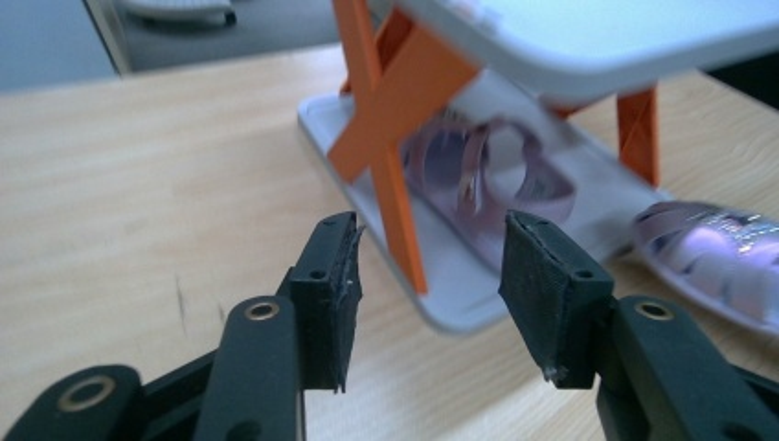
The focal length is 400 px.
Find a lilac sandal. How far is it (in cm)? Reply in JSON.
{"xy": [706, 245], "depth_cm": 23.0}
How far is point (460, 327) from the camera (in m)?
0.233
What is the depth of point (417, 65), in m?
0.170
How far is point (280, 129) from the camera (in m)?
0.357
